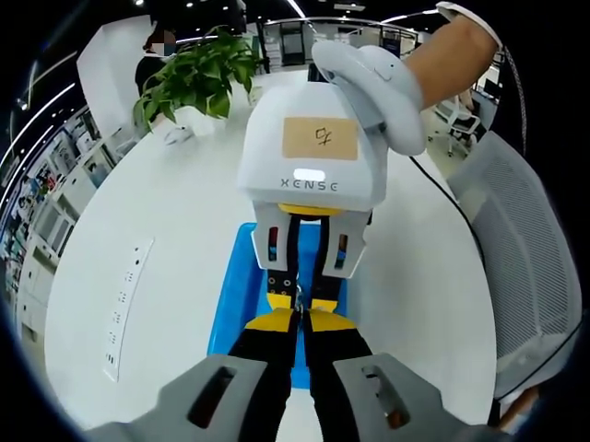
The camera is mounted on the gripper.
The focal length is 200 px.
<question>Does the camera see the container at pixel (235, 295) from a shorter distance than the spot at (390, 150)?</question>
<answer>yes</answer>
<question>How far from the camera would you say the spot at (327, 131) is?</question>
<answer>5.9 centimetres</answer>
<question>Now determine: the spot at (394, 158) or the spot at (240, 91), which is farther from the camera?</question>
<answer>the spot at (240, 91)</answer>
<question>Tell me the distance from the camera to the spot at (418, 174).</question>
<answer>33.6 centimetres</answer>
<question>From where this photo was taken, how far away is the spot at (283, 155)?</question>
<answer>6.2 centimetres</answer>
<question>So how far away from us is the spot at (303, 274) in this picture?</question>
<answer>23.2 centimetres</answer>
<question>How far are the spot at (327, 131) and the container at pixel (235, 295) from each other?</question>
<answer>18.9 centimetres</answer>
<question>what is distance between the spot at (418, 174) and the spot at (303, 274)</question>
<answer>30.8 centimetres</answer>
